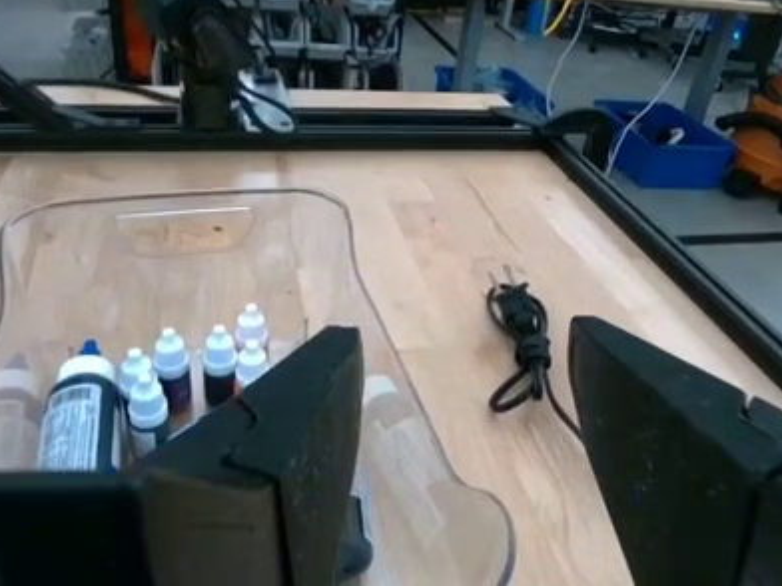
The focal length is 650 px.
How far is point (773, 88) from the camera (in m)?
2.66
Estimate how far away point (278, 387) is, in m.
0.08
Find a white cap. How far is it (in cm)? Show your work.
Position in the image: (218, 345)
Endpoints: (220, 325), (220, 375)
Apparent size = 375 − 325 = 50 px
True size ≈ 2.6 cm
Depth = focal length × true size ÷ apparent size = 650 × 2.6 ÷ 50 = 33.8 cm
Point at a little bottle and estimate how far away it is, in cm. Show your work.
Position in the image: (170, 345)
Endpoints: (168, 327), (175, 413)
Apparent size = √((175 − 168)² + (413 − 327)²) = 86 px
True size ≈ 4.6 cm
Depth = focal length × true size ÷ apparent size = 650 × 4.6 ÷ 86 = 34.8 cm
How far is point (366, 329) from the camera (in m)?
0.42
